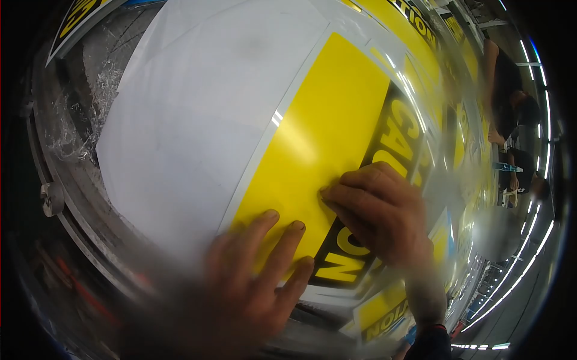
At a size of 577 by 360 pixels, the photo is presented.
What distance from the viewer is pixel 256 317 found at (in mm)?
122

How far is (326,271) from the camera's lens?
0.747 ft

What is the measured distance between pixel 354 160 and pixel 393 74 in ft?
0.545

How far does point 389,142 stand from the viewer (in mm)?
226

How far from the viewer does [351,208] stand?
16.2 centimetres

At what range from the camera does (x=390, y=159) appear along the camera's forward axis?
0.756ft

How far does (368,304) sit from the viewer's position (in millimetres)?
268

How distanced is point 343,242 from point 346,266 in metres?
0.047

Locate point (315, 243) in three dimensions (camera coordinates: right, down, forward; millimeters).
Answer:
(40, 76, 215)

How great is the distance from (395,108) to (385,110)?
0.082ft

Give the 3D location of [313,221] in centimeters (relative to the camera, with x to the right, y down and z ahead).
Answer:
(3.6, 4.7, 21.1)

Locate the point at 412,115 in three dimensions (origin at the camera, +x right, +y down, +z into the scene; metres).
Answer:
(0.214, -0.109, 0.236)

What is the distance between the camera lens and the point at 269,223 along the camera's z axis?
0.578 feet

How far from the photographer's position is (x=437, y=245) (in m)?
0.306

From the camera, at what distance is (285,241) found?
0.557 feet
